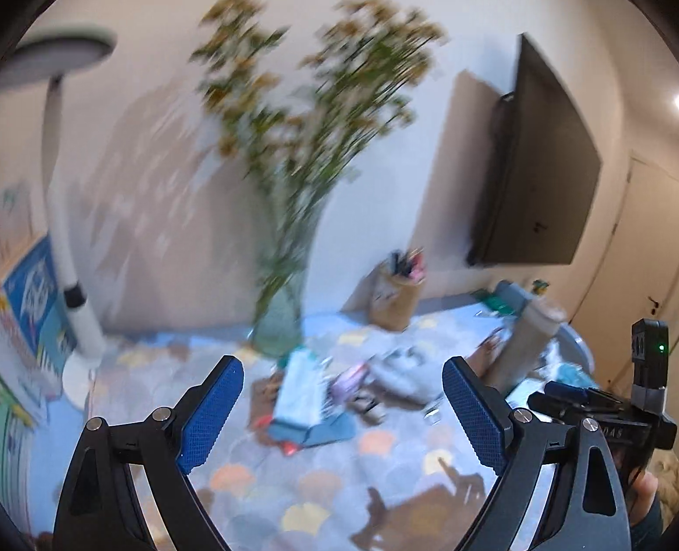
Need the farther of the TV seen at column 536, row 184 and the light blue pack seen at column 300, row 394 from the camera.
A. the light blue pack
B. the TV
B. the TV
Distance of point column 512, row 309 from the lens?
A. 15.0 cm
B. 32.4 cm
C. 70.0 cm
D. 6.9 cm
C. 70.0 cm
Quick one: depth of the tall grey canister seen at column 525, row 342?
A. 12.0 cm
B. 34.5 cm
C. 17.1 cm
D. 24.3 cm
B. 34.5 cm
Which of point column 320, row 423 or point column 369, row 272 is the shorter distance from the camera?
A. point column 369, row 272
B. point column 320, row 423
B. point column 320, row 423
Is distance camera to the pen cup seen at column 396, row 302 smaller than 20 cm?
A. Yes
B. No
B. No
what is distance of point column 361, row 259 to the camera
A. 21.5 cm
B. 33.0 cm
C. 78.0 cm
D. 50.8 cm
D. 50.8 cm
